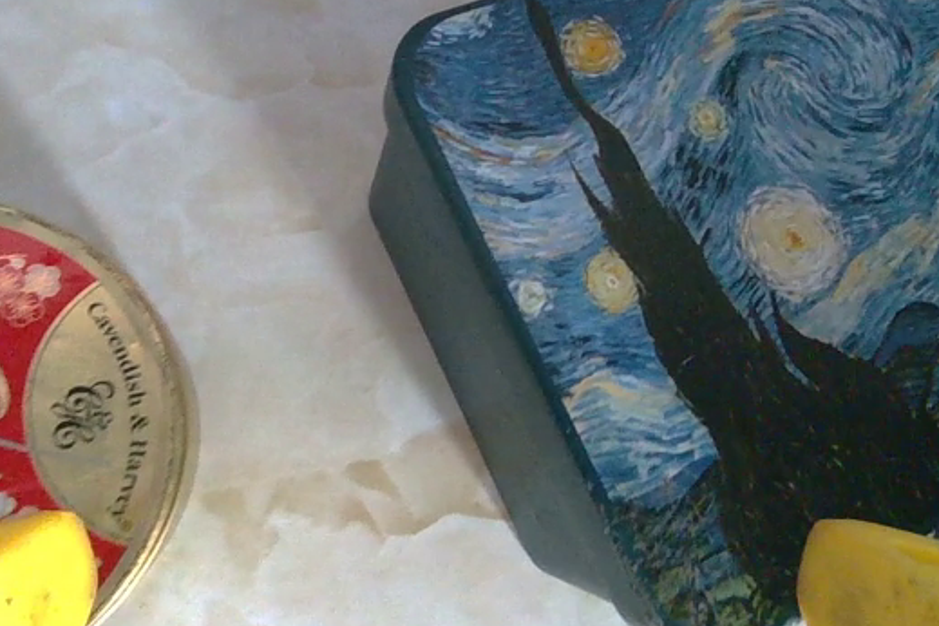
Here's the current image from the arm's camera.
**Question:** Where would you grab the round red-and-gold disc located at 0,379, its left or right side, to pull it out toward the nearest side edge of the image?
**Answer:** left

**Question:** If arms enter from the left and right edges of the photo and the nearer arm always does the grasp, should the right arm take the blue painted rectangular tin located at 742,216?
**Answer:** yes

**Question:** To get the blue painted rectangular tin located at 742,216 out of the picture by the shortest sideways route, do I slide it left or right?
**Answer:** right

